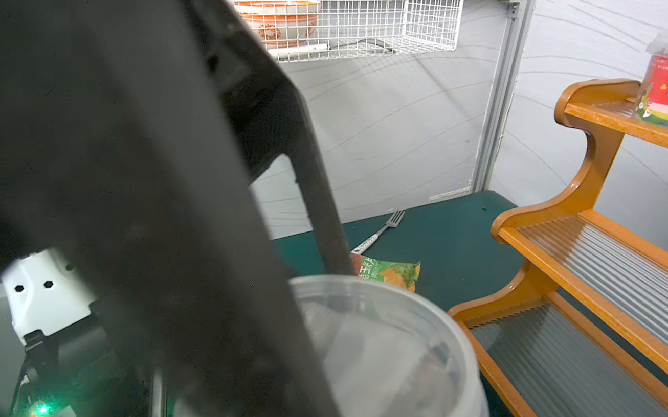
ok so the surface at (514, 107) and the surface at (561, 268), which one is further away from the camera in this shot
the surface at (514, 107)
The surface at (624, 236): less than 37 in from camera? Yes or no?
yes
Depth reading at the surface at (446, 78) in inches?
27.7 in
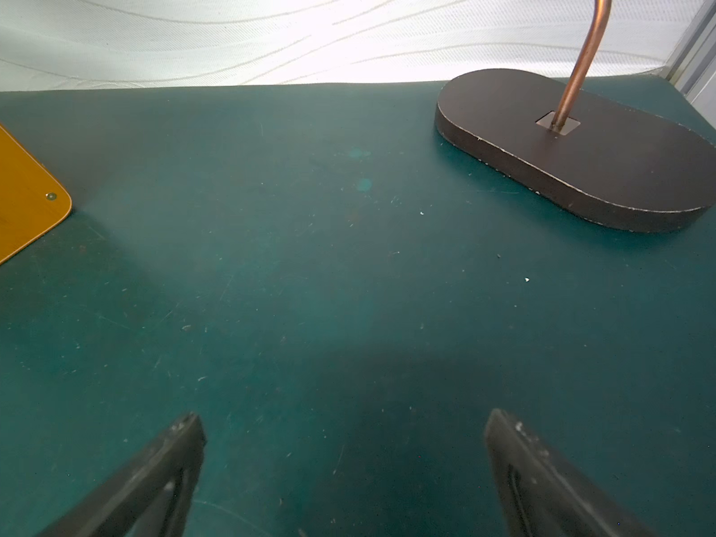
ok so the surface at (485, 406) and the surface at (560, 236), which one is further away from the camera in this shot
the surface at (560, 236)
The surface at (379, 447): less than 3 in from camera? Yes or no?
no
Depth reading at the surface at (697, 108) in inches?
13.6 in
